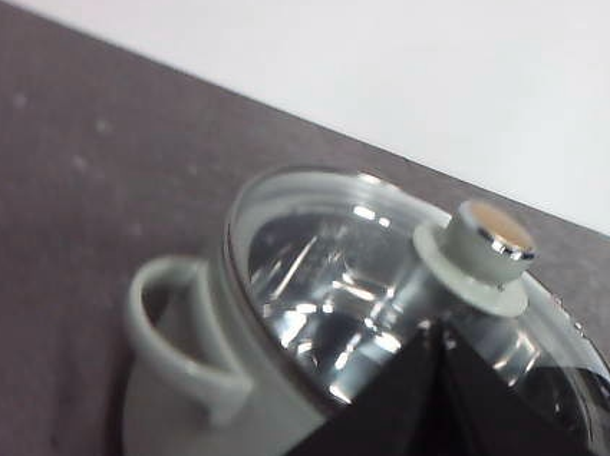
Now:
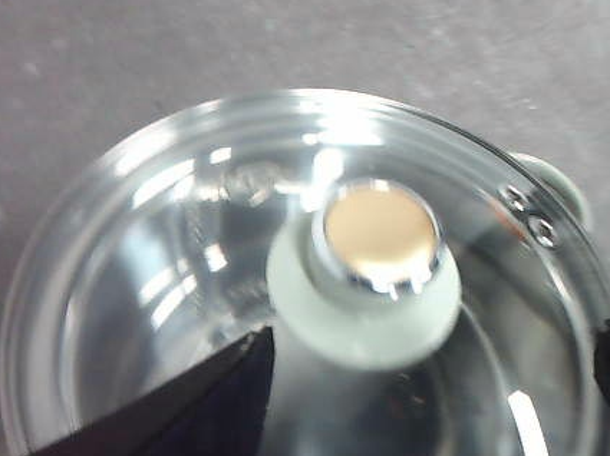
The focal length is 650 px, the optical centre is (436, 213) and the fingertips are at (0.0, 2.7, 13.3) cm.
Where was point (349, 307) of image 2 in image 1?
[465, 268]
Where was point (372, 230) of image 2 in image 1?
[497, 222]
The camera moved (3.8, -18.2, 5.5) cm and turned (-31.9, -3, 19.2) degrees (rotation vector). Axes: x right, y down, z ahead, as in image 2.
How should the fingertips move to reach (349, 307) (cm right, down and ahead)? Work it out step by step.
In image 1: (465, 268)
Lens distortion: small
With the camera's turn undone = (465, 268) rotated by (31.9, 3, -19.2) degrees = (457, -134)
Parallax in y = -134 − 307 = -441 px
Pixels from centre = -134 − 213 = -347 px
Depth = (focal length × move down − pixels from centre × move ahead) / parallax = (650 × (-18.2) − (-347) × 5.5) / (-441) = (-11830 − (-1908.5)) / (-441) = -9921.5 / (-441) = 22.5 cm
Right of the camera = (x − centre x) × depth / focal length = (349 − 436) × 22.5 / 650 = -3.0 cm
Down from the camera = (y − centre y) × depth / focal length = (307 − 213) × 22.5 / 650 = 3.3 cm
From the fingertips = (right, down, depth) − fingertips = (-3.0, 3.3, 22.5) − (0.0, 2.7, 13.3) = (-3.0, 0.6, 9.2) cm
Would closing now pinch that exact spot? no
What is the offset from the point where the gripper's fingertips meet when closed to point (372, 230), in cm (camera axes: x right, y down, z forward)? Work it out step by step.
In image 1: (497, 222)
Lens distortion: small
With the camera's turn undone = (497, 222) rotated by (31.9, 3, -19.2) degrees = (476, -206)
Parallax in y = -206 − 230 = -436 px
Pixels from centre = -206 − 213 = -419 px
Depth = (focal length × move down − pixels from centre × move ahead) / parallax = (650 × (-18.2) − (-419) × 5.5) / (-436) = (-11830 − (-2304.5)) / (-436) = -9525.5 / (-436) = 21.8 cm
Right of the camera = (x − centre x) × depth / focal length = (372 − 436) × 21.8 / 650 = -2.1 cm
Down from the camera = (y − centre y) × depth / focal length = (230 − 213) × 21.8 / 650 = 0.6 cm
From the fingertips = (right, down, depth) − fingertips = (-2.1, 0.6, 21.8) − (0.0, 2.7, 13.3) = (-2.1, -2.1, 8.5) cm
Would closing now pinch that exact spot? no
